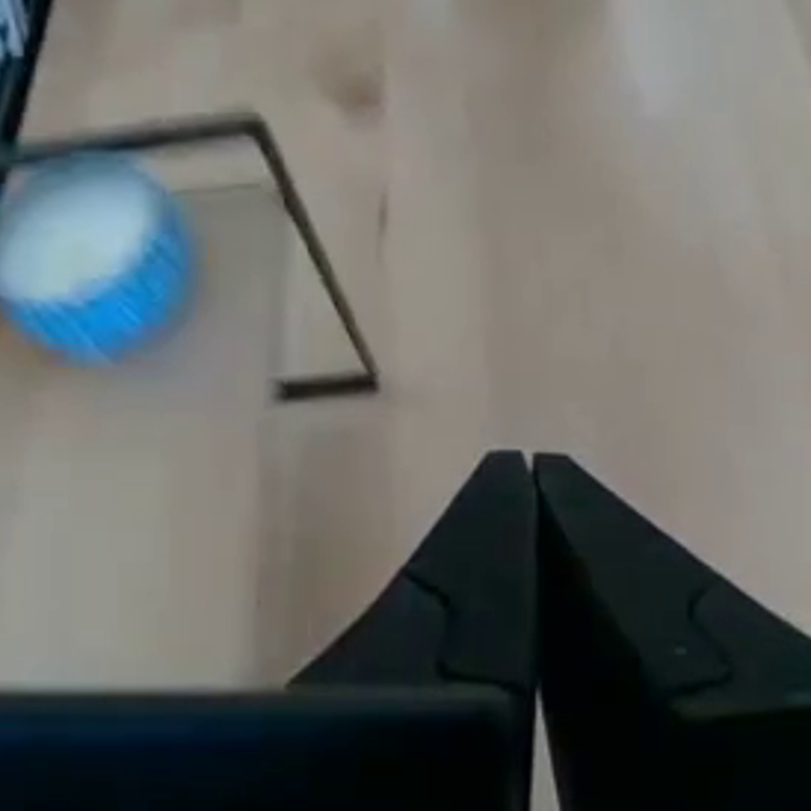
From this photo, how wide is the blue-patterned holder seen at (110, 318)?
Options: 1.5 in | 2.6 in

2.6 in

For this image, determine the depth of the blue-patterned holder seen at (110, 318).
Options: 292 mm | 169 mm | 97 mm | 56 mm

292 mm

